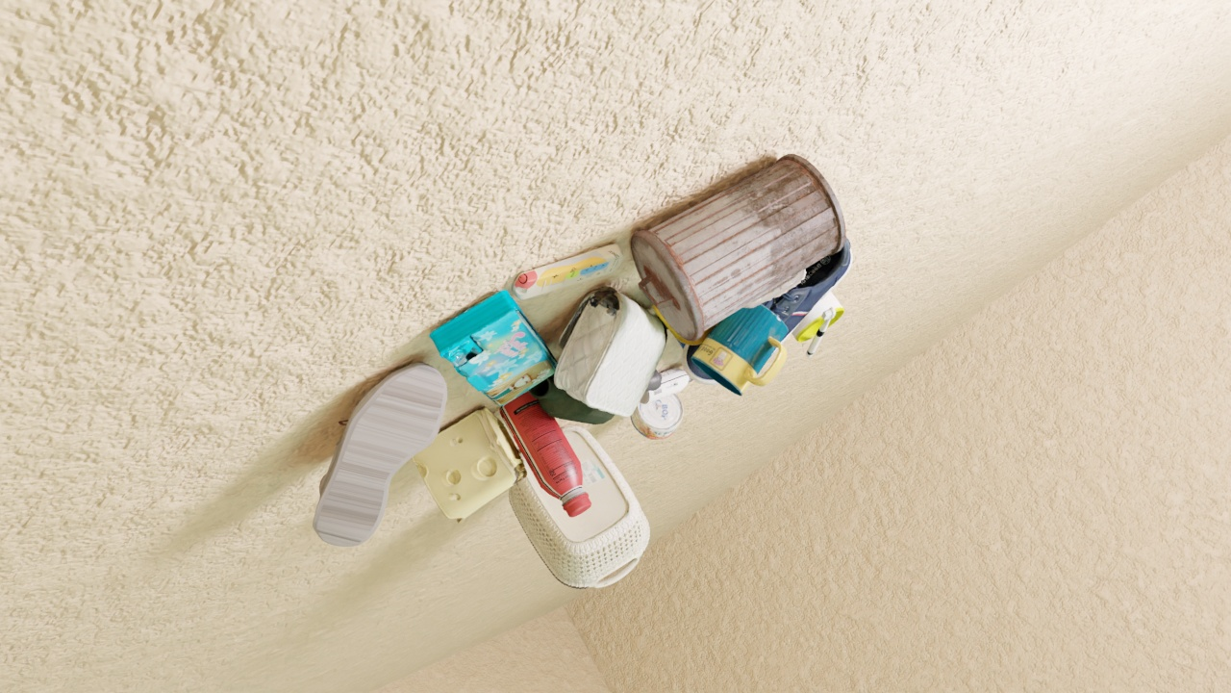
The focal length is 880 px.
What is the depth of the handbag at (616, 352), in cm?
108.9
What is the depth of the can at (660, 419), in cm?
150.0
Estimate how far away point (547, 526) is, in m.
1.35
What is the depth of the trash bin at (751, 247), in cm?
95.0
